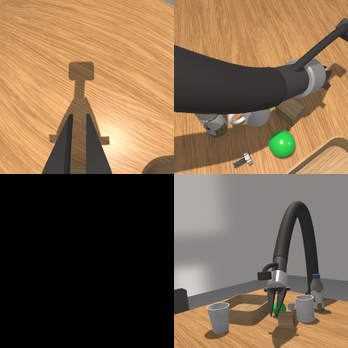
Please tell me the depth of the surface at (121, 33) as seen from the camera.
It's about 0.206m away.
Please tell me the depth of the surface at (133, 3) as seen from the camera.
It's about 0.224m away.
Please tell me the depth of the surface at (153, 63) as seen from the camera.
It's about 0.188m away.
